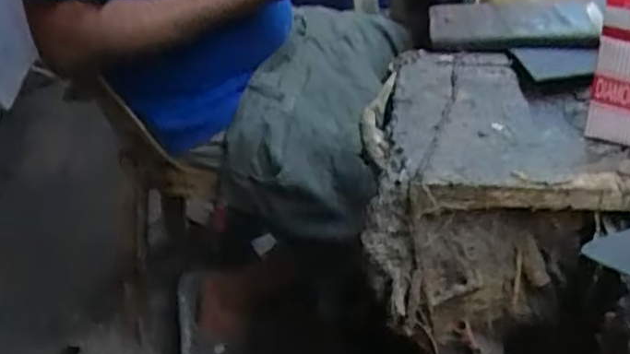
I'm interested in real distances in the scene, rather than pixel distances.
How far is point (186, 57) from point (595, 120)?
62.0 cm

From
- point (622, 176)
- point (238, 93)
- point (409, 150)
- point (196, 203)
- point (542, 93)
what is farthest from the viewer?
point (196, 203)

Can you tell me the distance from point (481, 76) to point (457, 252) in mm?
192

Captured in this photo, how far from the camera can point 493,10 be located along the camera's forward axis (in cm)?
68.4

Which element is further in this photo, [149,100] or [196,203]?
[196,203]

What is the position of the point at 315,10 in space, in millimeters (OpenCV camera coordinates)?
(0, -296, 1227)

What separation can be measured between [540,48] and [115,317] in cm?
103.3

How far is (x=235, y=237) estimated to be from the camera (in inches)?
62.36

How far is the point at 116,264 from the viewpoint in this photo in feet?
4.68

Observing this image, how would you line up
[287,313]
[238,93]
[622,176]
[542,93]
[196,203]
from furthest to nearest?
[196,203] → [287,313] → [238,93] → [542,93] → [622,176]

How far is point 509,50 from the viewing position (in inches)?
25.35

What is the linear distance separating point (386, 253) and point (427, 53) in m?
0.26

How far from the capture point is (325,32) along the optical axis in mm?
1187

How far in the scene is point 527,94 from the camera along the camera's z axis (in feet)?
1.87

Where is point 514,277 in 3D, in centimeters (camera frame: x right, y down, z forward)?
(15.1, 7.6, 51.9)

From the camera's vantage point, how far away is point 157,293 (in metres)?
1.34

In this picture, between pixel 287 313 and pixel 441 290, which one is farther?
pixel 287 313

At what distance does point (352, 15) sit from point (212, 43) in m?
0.36

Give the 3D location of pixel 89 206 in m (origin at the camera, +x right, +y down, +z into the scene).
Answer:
(-0.542, 0.070, 1.778)

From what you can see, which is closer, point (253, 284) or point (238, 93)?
point (238, 93)

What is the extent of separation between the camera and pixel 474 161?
0.49 meters

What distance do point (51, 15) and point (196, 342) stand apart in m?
0.60

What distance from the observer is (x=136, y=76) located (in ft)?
3.21
